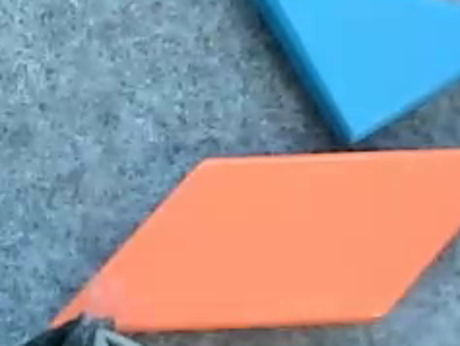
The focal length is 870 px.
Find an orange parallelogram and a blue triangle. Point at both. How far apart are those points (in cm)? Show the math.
Orange parallelogram: at (290, 240), depth: about 12.7 cm
Blue triangle: at (377, 39), depth: about 13.0 cm
Offset across the image: about 3.2 cm
Depth offset = 13.0 - 12.7 = 0.3 cm
Total distance = sqrt(offset across the image^2 + depth offset^2) = sqrt(3.2^2 + 0.3^2) = 3.2 cm
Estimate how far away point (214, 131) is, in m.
0.14
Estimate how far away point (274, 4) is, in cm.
13.1
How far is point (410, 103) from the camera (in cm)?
13.0
